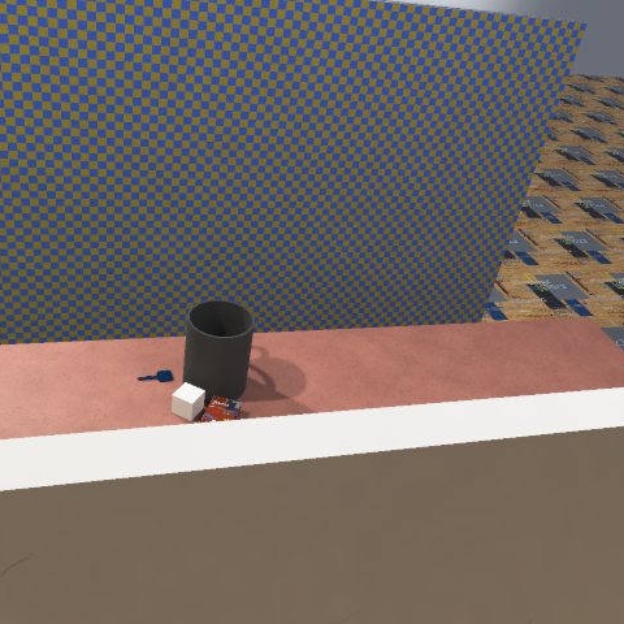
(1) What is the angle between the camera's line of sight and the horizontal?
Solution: approximately 33 deg
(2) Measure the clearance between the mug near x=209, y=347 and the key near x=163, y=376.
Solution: approximately 14 millimeters
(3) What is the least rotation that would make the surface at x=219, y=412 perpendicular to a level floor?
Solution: approximately 90 deg
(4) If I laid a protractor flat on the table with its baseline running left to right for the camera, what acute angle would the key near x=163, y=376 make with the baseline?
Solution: approximately 21 deg
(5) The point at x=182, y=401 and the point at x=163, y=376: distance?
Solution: approximately 89 millimeters
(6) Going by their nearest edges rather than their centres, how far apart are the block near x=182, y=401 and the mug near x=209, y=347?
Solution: approximately 9 millimeters
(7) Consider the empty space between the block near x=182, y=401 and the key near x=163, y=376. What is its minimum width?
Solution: approximately 43 millimeters
